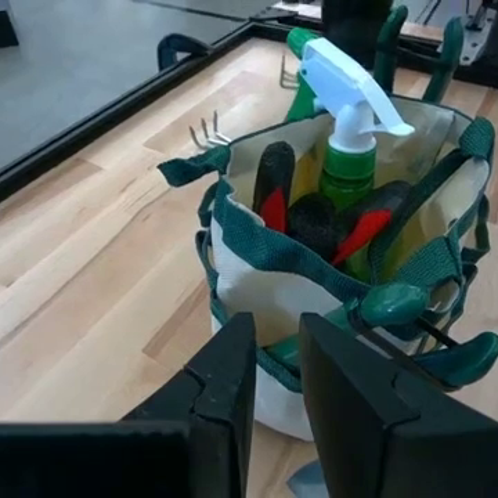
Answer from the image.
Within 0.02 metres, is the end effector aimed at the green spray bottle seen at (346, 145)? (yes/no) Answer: No
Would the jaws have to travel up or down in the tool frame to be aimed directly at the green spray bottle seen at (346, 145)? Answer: Up
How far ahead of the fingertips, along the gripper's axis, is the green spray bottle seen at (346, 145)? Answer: About 0.132 metres
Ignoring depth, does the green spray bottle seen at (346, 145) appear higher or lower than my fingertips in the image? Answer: Higher
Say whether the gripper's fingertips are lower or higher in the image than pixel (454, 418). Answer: Higher
